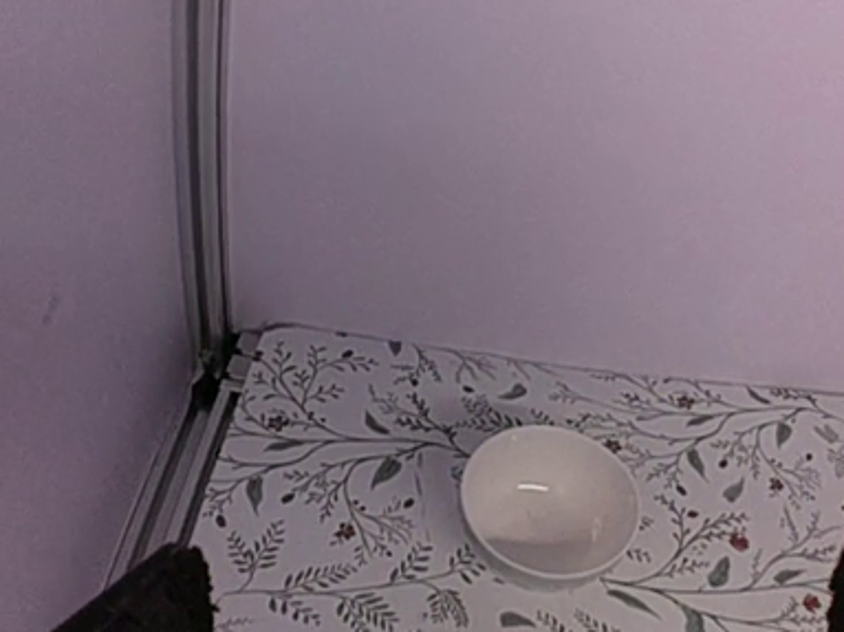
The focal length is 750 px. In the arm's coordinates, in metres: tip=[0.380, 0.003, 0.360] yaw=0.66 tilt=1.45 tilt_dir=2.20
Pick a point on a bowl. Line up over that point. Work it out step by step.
Bowl: pixel (552, 509)
Spot straight below the gripper: below the image
Gap right in the image ≈ 0.087 m
Gap up in the image ≈ 0.251 m
Image right, in the arm's axes = (cos(yaw), sin(yaw)) = (cos(0.66), sin(0.66)) = (0.790, 0.613)
Image up, in the arm's axes = (-sin(yaw), cos(yaw)) = (-0.613, 0.790)
Move = gap right · image right + gap up · image up = 0.087 · (0.790, 0.613) + 0.251 · (-0.613, 0.790) = (-0.085, 0.252) m
New position = tip + move = (0.380, 0.003) + (-0.085, 0.252) = (0.295, 0.255) m
Distance to move = √((-0.085)² + 0.252²) = 0.266 m
Lined up to begin with (within 0.02 m)? 0.266 ≥ 0.02, so no
